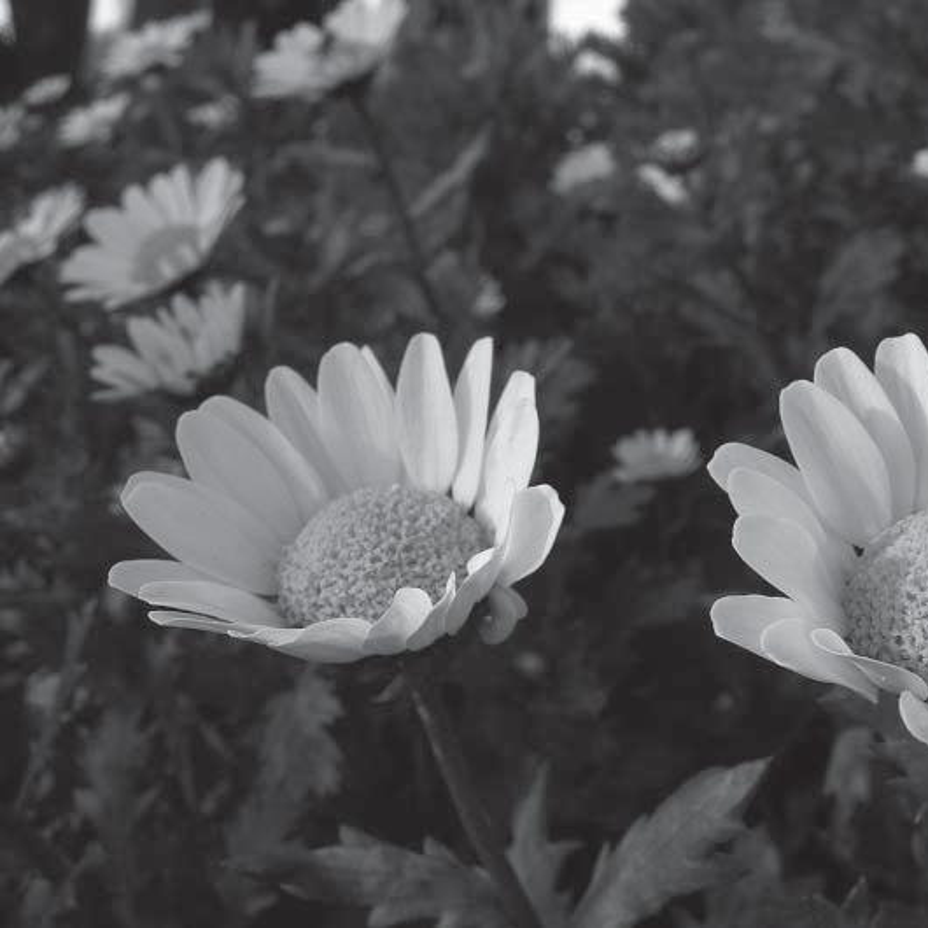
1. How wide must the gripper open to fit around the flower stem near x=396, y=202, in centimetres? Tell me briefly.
Around 0.2cm across.
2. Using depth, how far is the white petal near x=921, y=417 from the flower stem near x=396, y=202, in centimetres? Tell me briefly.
My estimate is 13.8cm.
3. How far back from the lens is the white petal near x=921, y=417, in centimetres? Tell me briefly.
14.4cm from the camera.
